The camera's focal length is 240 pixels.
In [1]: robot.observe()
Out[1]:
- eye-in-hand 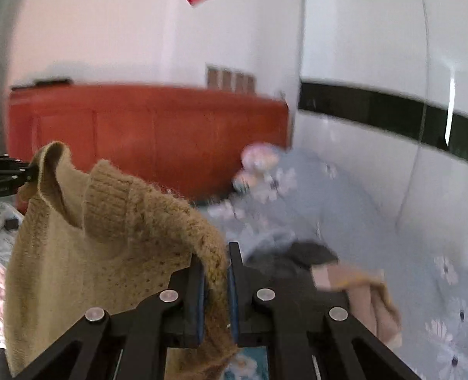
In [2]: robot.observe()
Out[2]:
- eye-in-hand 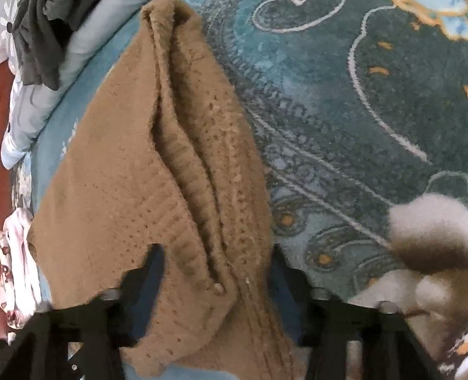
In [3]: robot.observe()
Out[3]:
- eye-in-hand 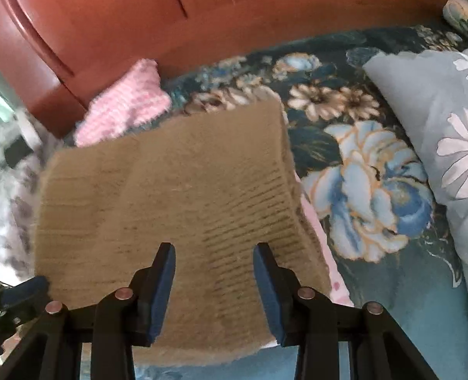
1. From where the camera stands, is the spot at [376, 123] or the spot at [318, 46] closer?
The spot at [376, 123].
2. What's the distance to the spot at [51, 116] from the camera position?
0.412 m.
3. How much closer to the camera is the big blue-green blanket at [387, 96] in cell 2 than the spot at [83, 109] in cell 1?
0.694 m.
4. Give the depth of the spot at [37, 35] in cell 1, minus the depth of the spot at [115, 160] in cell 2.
0.456 m.
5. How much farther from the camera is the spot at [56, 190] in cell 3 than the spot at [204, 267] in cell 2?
0.078 m.
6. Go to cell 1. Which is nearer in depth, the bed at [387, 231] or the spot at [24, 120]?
The spot at [24, 120].
